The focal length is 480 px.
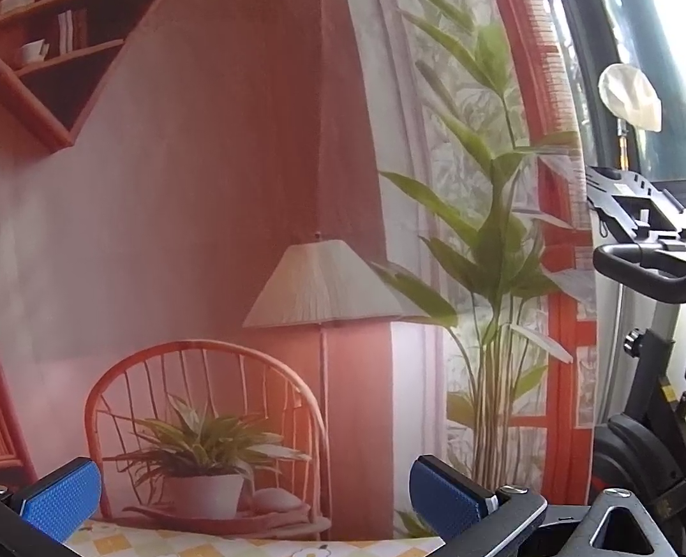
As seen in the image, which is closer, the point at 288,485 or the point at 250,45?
the point at 250,45

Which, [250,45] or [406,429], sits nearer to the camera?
[250,45]

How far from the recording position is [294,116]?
70.2 cm

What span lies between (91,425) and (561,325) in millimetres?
841

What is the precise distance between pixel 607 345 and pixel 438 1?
92.2cm

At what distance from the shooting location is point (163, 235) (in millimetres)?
685

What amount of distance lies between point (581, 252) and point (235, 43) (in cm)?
67.1

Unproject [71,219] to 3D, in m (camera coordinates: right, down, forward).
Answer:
(-0.419, -0.106, 0.657)

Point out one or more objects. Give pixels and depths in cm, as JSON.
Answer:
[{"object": "exercise bike", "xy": [660, 412], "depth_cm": 72.9}]

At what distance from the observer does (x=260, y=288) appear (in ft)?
2.345

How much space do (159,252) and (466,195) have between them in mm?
495

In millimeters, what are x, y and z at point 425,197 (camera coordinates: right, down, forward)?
(133, -130, 745)

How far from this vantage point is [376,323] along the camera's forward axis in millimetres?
749

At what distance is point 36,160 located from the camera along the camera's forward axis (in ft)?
2.096

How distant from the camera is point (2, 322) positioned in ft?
2.128

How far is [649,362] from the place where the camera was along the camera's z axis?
2.514 feet

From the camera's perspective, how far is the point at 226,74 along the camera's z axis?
67.9 cm
